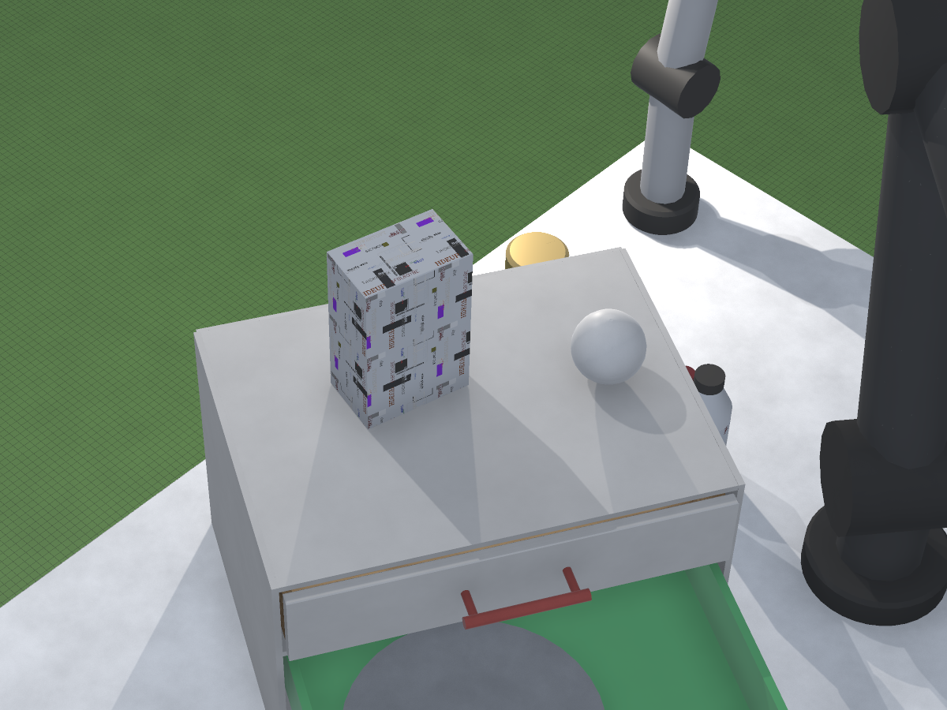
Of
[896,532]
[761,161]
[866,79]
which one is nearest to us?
[866,79]

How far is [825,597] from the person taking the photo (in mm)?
2118

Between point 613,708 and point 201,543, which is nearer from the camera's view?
point 613,708

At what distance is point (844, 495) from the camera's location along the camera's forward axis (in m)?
2.03

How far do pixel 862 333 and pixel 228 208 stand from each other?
4.689 feet

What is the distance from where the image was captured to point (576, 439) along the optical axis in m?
1.91

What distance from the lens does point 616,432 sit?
75.44 inches

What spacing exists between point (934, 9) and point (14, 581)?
169.5 cm

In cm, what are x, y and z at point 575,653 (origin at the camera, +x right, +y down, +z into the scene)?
(9.1, 26.6, 196.4)

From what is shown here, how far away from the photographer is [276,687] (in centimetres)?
189.6

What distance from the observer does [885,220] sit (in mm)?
1898

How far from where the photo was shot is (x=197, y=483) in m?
2.21

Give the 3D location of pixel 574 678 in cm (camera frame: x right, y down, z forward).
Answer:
(8.8, 28.3, 192.9)

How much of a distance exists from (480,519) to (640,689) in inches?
9.06

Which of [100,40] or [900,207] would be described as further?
[100,40]

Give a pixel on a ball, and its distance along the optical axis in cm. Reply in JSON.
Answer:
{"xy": [608, 346], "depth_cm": 190.8}

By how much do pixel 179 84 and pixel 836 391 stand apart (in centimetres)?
175.3

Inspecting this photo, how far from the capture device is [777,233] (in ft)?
8.18
